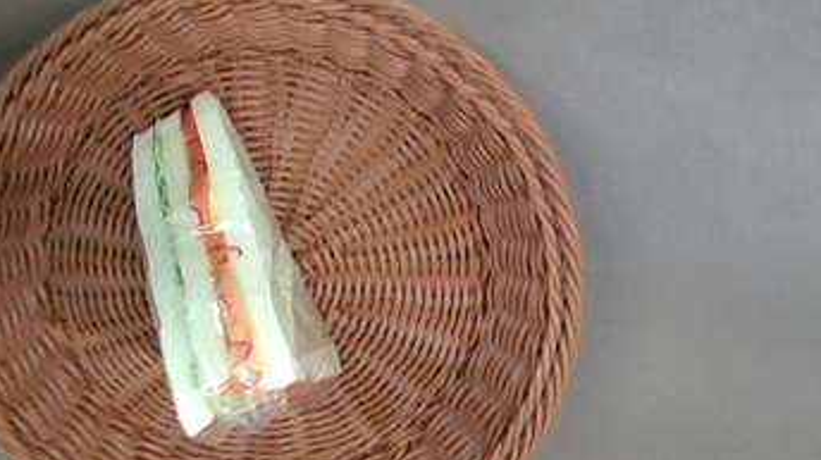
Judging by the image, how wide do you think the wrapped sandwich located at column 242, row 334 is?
5.8 centimeters
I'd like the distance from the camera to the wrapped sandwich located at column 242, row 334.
35.5 centimeters
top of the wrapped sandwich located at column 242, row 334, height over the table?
13.1 centimeters
